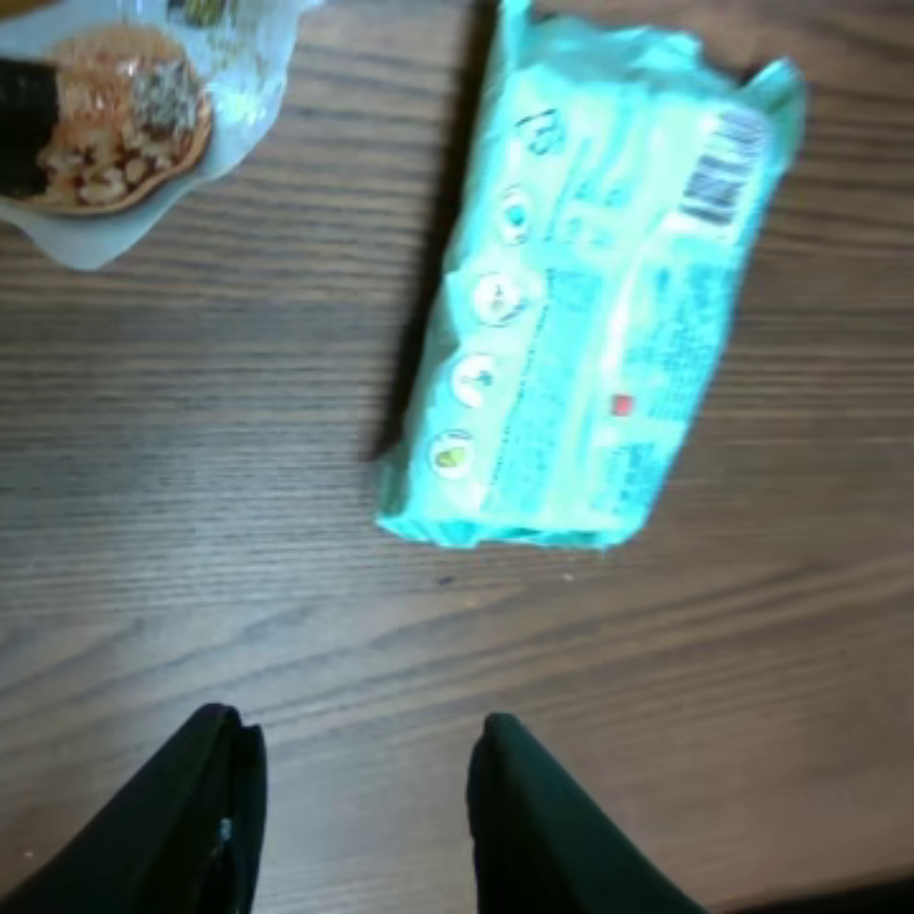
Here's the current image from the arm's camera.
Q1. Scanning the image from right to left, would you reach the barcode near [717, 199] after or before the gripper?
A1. Before.

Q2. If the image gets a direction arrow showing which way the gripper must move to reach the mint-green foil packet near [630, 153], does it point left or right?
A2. Right.

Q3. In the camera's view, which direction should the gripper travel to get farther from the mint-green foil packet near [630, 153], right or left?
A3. Left.

